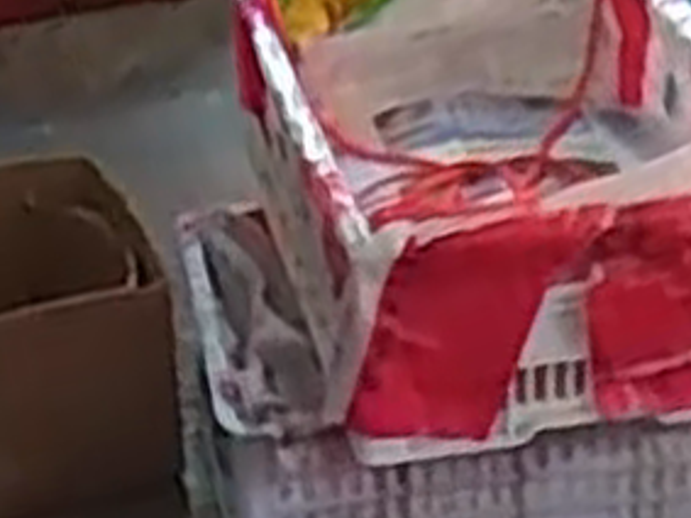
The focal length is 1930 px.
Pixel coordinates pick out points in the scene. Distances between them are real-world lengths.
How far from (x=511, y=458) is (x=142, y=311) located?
31.1cm

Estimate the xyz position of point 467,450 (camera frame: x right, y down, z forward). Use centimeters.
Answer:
(8.6, 13.7, 139.1)

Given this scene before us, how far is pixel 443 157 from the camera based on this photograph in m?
1.599

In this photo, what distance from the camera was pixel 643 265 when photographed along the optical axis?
1298 mm

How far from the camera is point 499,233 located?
4.123 feet

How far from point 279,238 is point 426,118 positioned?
162mm

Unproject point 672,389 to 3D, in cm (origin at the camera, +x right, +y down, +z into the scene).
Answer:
(22.4, 9.1, 137.0)

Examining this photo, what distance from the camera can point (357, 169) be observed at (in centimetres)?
157.6

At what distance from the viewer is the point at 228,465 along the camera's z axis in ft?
4.920

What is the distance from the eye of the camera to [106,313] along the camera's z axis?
1531 mm

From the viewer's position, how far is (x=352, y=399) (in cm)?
131.7

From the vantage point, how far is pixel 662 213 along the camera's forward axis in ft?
4.187

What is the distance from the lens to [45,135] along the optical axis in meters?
2.442

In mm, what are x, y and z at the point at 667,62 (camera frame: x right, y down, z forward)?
(250, -154, 1562)

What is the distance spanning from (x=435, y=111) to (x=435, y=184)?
0.467 feet

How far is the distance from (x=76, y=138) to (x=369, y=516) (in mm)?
1043
